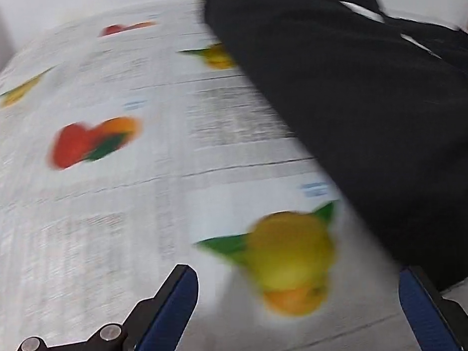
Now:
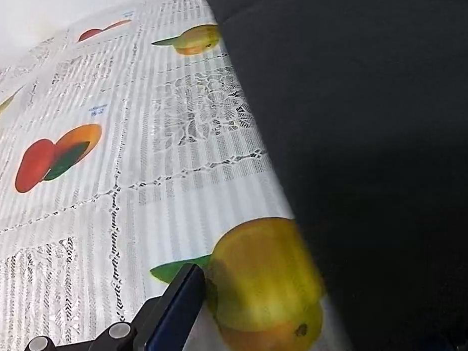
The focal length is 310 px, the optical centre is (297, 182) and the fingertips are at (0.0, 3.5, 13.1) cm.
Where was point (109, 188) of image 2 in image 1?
[152, 175]
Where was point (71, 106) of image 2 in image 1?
[106, 97]
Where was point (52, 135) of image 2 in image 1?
[88, 120]
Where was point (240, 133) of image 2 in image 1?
[274, 141]
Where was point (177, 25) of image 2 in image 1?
[205, 37]
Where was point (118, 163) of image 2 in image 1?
[161, 154]
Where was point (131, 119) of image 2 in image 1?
[170, 117]
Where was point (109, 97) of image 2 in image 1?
[145, 94]
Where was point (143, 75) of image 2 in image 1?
[178, 80]
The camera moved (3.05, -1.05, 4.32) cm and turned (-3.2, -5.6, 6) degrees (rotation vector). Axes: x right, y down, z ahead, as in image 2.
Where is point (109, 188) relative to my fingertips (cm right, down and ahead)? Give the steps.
In image 1: (152, 175)
Lens distortion: too large to triangulate
Depth by eye ~ 14.3 cm
Right of the camera ~ -10.0 cm
Down from the camera ~ 0.3 cm
Offset = (right, down, depth) - fingertips = (-10.0, 0.3, 14.3) - (0.0, 3.5, 13.1) = (-10.0, -3.2, 1.2) cm
Is that point where the fingertips would close? no
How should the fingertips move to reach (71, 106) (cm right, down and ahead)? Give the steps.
In image 1: (106, 97)
Lens distortion: too large to triangulate
Depth by eye ~ 19.5 cm
Right of the camera ~ -18.1 cm
Down from the camera ~ -6.1 cm
Offset = (right, down, depth) - fingertips = (-18.1, -6.1, 19.5) - (0.0, 3.5, 13.1) = (-18.1, -9.6, 6.4) cm
Is that point where the fingertips would close? no
